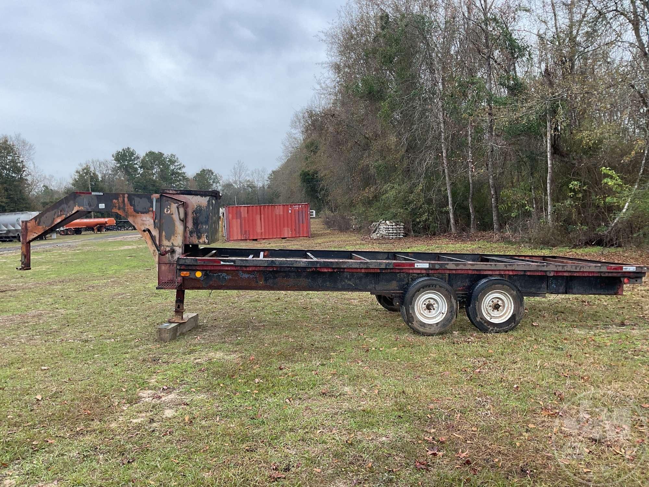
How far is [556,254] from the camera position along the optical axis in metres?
14.7

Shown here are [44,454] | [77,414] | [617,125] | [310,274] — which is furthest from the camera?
[617,125]

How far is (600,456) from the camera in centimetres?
302

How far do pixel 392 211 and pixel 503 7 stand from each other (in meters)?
11.4

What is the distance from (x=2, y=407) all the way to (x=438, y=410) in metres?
3.96

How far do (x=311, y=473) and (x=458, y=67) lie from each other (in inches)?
881

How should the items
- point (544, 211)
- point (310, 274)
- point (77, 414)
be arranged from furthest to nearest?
1. point (544, 211)
2. point (310, 274)
3. point (77, 414)

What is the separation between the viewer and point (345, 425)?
3.50 meters

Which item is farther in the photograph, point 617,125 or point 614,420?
point 617,125

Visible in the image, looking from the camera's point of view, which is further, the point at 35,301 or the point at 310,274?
the point at 35,301

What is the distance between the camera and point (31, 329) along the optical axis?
6.89 m

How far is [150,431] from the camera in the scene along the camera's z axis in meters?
3.49

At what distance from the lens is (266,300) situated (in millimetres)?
9070

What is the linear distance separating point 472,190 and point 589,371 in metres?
20.6

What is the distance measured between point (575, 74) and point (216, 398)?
15.9 metres

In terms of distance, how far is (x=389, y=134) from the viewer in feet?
84.0

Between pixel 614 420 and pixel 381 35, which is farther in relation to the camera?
pixel 381 35

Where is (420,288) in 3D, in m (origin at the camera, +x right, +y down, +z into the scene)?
(1.29, 0.61, 5.77)

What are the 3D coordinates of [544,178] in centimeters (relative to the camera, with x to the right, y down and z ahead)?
(945, -279, 1836)

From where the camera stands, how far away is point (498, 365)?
4715 mm

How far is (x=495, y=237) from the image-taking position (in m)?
20.8

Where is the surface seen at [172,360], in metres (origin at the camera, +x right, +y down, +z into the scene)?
(-1.85, 1.43, 5.22)

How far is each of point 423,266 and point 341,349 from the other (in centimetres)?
155
